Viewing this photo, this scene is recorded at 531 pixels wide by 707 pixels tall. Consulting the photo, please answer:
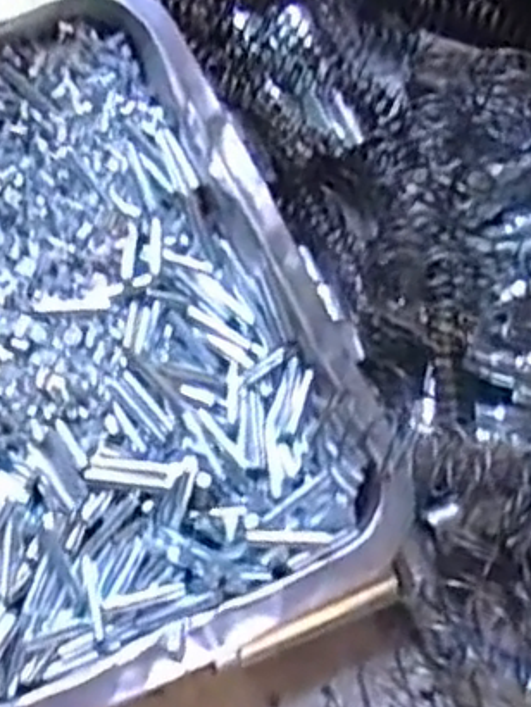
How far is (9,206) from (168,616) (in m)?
0.169

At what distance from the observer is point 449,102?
1.300 feet

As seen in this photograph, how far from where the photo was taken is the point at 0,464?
33.1 cm

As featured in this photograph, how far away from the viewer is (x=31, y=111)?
1.277 ft

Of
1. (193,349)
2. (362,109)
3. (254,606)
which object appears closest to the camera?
(254,606)

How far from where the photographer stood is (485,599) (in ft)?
1.169

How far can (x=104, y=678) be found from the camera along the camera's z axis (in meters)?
0.306

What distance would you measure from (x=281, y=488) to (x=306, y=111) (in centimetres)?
15.6

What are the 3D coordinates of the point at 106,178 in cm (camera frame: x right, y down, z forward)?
(-6.1, -6.7, 37.9)

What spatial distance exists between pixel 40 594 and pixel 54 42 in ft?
0.717

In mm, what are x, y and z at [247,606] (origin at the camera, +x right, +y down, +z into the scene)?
(-6, 83, 321)

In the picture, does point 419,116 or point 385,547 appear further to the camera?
point 419,116

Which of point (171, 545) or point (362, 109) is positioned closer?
point (171, 545)

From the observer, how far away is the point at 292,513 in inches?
13.32

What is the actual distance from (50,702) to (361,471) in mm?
129

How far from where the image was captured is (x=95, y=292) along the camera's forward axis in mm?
363

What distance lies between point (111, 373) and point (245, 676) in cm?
11.6

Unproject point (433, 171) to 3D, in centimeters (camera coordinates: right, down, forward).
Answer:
(6.3, -6.9, 38.9)

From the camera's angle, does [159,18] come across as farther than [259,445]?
Yes

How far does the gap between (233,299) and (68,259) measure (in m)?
0.064

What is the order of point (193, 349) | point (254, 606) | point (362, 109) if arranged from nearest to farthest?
point (254, 606) < point (193, 349) < point (362, 109)

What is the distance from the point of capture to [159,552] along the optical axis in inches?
12.82

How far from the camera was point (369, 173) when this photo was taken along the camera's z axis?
40.2 centimetres
